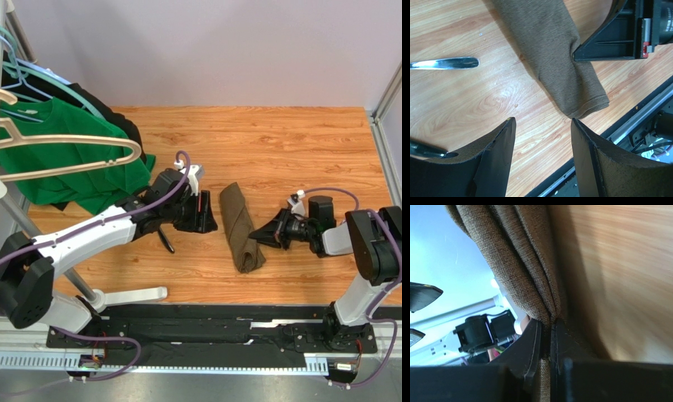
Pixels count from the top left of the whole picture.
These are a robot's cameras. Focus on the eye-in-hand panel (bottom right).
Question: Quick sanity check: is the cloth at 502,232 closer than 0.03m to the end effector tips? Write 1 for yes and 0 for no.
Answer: 0

